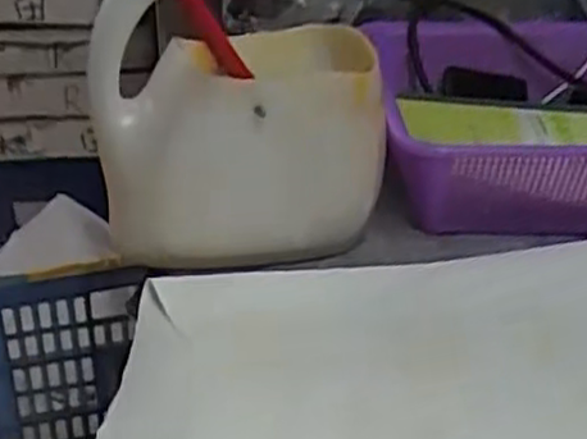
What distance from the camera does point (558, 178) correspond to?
0.65 m

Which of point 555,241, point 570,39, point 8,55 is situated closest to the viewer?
point 555,241

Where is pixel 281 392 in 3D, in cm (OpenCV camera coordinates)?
(-0.7, 10.1, 52.7)

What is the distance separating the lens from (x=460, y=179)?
2.108 feet

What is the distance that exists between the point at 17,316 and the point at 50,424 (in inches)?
5.40

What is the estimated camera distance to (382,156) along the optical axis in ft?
2.09

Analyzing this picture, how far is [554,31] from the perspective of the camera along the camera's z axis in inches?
34.22

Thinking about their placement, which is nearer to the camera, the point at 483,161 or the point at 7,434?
the point at 483,161

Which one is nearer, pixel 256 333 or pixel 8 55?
pixel 256 333

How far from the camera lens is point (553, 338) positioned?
57.9cm

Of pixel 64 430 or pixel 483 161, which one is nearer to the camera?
pixel 483 161

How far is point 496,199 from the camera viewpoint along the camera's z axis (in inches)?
25.86

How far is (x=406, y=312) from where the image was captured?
597mm

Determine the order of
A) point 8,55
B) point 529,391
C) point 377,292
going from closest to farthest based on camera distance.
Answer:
1. point 529,391
2. point 377,292
3. point 8,55

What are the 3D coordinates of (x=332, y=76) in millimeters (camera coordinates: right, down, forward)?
(24, -89, 568)

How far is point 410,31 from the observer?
828mm

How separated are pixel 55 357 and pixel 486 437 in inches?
20.27

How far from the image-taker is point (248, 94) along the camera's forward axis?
569 millimetres

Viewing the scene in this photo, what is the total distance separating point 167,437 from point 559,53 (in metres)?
0.56

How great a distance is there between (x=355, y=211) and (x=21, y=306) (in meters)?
0.36

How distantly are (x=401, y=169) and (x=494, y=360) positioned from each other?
14.8cm

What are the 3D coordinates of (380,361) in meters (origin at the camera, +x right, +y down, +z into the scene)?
(0.052, 0.087, 0.554)

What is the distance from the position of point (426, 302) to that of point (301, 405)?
13.3cm
